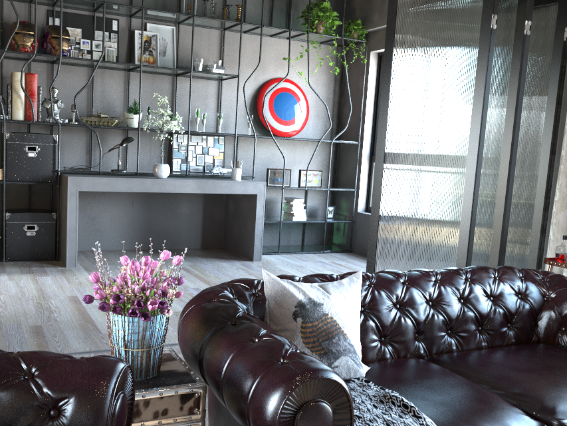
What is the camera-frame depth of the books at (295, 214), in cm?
727.7
